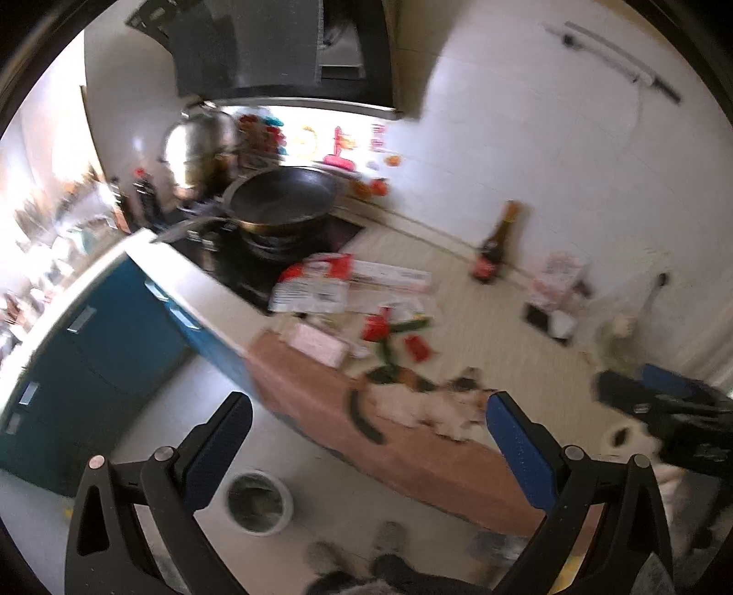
The point at 454,407 is at a depth of 50.4 cm.
The point at 566,441 is at a depth of 45.8 cm.
The point at 305,131 is at a depth of 73.4 cm.
The point at 547,269 is at a depth of 61.2 cm.
The point at 220,377 is at a depth of 125.0 cm.
The point at 550,321 is at a depth of 65.7 cm.
The camera sees the point at 355,413 at a depth of 48.2 cm.
The point at 566,441 and the point at 305,131 sit about 109.0 cm from each other.
